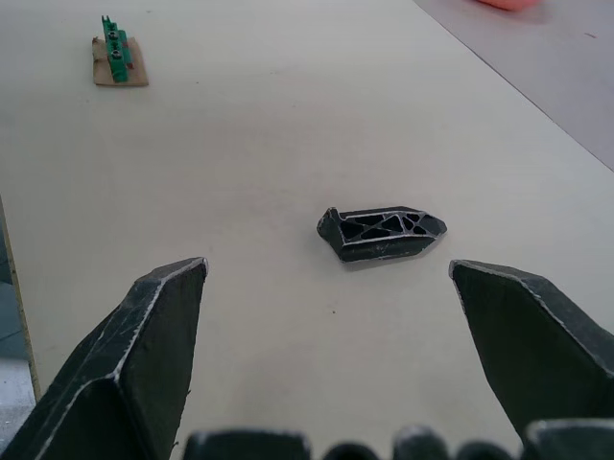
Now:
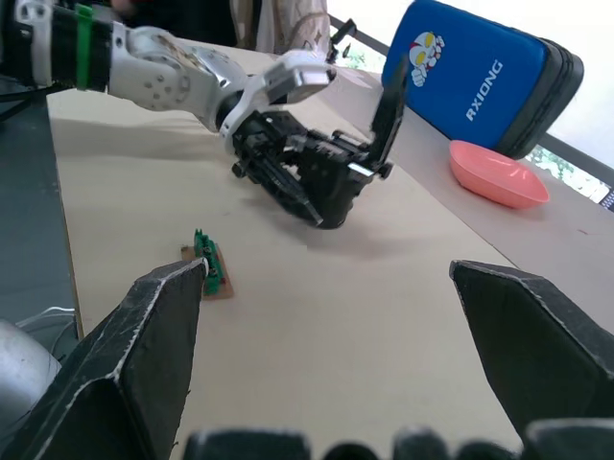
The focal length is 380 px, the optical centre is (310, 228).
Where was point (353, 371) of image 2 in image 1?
[265, 146]
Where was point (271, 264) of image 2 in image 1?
[192, 56]
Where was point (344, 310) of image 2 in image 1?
[268, 96]
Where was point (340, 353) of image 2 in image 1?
[254, 131]
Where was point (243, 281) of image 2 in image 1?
[157, 69]
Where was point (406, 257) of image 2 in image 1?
[355, 53]
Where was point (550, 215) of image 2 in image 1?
[555, 18]
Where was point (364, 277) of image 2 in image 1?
[299, 69]
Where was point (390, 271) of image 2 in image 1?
[333, 65]
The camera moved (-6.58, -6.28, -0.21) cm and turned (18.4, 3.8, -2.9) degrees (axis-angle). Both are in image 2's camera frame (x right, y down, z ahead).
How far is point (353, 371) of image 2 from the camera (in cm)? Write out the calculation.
In image 1: (265, 146)
Lens distortion: small
With the camera's turn undone = (265, 146) rotated by (-18.4, -3.8, 2.9) degrees = (241, 266)
Shift in x = 241 - 353 = -112 px
Pixels from centre = 241 - 310 = -69 px
Depth = (focal length * move right - pixels from centre * move ahead) / shift = (380 * (-6.58) - (-69) * (-0.21)) / (-112) = (-2500.4 - 14.49) / (-112) = -2514.89 / (-112) = 22.5 cm
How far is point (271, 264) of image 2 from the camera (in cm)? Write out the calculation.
In image 1: (192, 56)
Lens distortion: small
With the camera's turn undone = (192, 56) rotated by (-18.4, -3.8, 2.9) degrees = (181, 181)
Shift in x = 181 - 271 = -90 px
Pixels from centre = 181 - 310 = -129 px
Depth = (focal length * move right - pixels from centre * move ahead) / shift = (380 * (-6.58) - (-129) * (-0.21)) / (-90) = (-2500.4 - 27.09) / (-90) = -2527.49 / (-90) = 28.1 cm
